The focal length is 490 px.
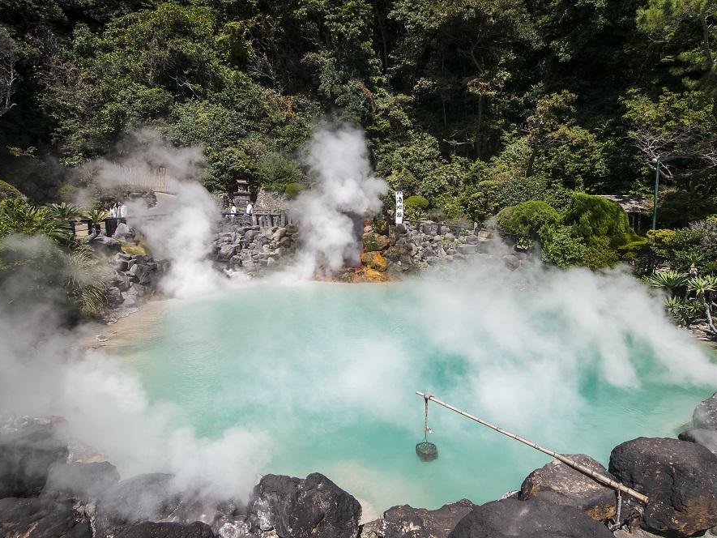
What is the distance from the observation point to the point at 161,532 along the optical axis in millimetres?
4436

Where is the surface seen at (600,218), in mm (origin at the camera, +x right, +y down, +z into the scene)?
(6277, -1313, 12451)

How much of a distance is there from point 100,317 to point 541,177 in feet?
50.9

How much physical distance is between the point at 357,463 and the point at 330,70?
18597 mm

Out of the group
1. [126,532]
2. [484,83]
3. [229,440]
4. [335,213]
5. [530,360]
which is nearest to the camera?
[126,532]

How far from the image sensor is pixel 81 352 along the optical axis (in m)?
9.09

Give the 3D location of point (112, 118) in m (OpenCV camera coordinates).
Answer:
(-10.39, -6.35, 20.67)

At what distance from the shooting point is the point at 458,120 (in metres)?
22.8

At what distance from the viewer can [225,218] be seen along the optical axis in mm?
15971

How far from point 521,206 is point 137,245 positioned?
36.4 ft

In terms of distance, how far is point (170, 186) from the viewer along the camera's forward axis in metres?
21.0

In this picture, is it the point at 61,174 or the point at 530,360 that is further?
the point at 61,174

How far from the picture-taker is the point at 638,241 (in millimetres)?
11498

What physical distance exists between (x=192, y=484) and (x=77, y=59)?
2300 centimetres

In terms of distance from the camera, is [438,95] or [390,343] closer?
[390,343]

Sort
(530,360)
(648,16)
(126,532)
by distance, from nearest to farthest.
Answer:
(126,532), (530,360), (648,16)

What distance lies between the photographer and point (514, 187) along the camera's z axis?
17479 mm

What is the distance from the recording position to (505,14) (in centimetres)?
1908

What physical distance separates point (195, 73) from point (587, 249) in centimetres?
1893

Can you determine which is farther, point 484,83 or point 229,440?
point 484,83

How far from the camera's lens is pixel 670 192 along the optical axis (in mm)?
14419

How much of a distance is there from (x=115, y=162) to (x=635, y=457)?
21803mm

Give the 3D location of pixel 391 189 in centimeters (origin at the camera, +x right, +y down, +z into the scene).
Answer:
(135, -323, 1959)
